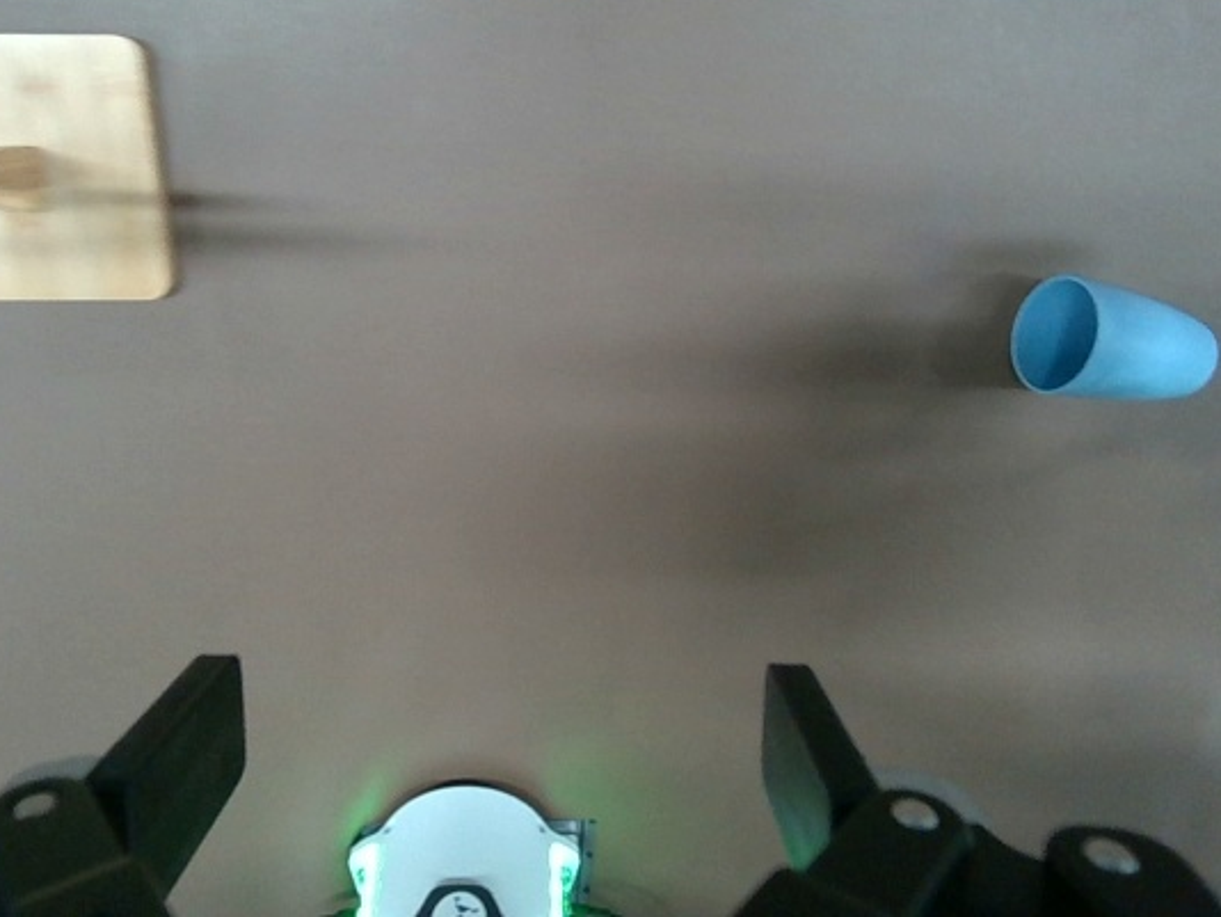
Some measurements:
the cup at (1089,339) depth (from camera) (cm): 57.4
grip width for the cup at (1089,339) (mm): 69
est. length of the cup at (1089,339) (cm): 12.7
